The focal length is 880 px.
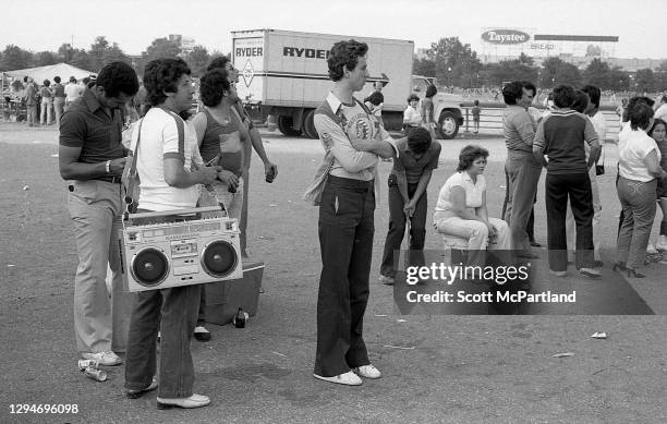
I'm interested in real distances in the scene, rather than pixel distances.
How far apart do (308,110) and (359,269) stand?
888 inches

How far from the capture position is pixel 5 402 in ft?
15.6

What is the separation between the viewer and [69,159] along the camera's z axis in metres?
5.25

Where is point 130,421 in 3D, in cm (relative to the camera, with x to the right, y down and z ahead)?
(-105, 108, 456)

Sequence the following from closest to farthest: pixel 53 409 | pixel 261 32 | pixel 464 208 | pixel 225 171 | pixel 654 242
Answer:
pixel 53 409 → pixel 225 171 → pixel 464 208 → pixel 654 242 → pixel 261 32

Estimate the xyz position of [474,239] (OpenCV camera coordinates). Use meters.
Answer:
(1.23, 0.24, 7.70)

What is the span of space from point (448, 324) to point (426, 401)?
175 centimetres

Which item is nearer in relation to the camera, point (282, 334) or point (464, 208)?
point (282, 334)

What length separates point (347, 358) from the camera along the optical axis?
17.7 ft

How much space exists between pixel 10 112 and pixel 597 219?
93.6ft

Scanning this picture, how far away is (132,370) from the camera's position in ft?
16.0

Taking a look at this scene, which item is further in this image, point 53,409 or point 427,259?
point 427,259

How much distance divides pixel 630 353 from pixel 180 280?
318 cm

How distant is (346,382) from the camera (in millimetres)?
5160

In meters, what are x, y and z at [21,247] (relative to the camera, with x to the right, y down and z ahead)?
(-3.21, 0.37, 9.09)

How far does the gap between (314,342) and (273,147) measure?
17051mm

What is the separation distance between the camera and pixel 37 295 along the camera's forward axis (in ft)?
23.4

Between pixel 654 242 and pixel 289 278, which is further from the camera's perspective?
pixel 654 242

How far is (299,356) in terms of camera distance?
5.74 m

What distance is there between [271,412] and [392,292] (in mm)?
3007

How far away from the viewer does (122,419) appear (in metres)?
4.59

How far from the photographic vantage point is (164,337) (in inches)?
185

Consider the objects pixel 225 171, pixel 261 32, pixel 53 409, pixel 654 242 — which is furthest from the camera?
pixel 261 32
